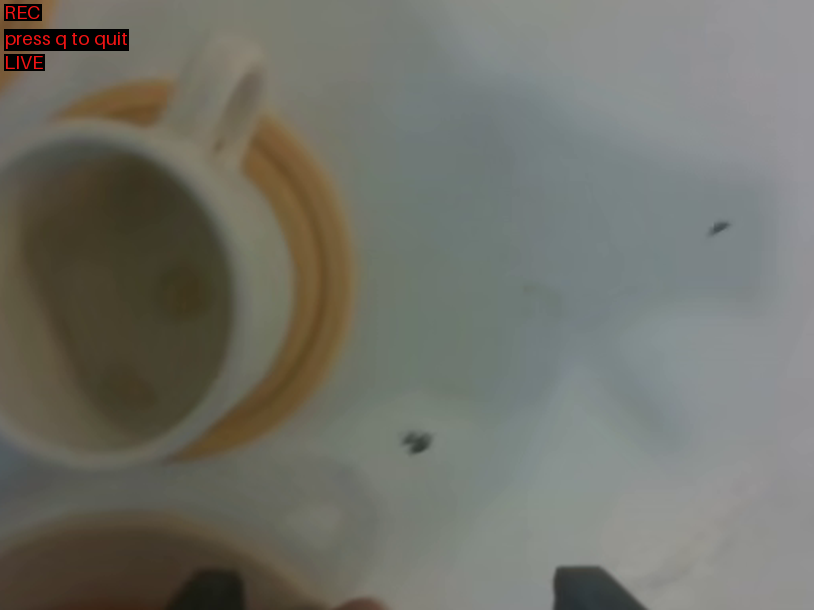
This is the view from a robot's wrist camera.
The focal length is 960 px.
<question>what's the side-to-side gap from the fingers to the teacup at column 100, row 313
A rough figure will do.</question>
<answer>About 6 centimetres to the left.</answer>
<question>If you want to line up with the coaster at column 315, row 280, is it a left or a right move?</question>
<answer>Left.</answer>
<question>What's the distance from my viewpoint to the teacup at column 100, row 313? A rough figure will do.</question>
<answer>Looks like 20 centimetres.</answer>
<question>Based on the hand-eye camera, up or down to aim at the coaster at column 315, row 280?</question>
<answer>Up from the camera's view.</answer>
